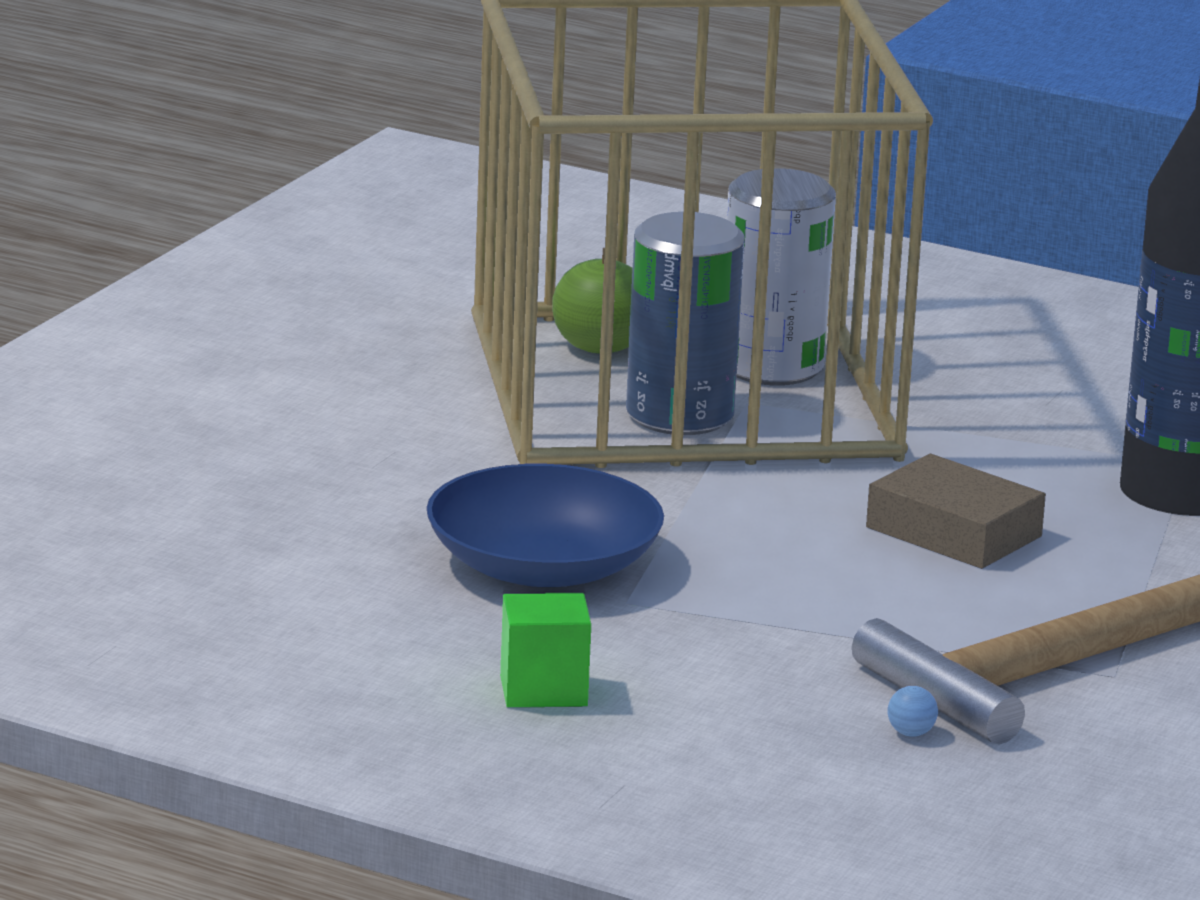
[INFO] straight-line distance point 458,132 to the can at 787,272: 2.3 metres
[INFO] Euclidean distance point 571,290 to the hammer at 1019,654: 0.5 metres
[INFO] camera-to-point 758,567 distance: 2.5 metres
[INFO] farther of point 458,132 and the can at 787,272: point 458,132
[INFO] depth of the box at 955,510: 2.5 metres
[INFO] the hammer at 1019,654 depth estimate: 2.3 metres
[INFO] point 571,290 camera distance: 2.7 metres
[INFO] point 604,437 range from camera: 2.6 metres
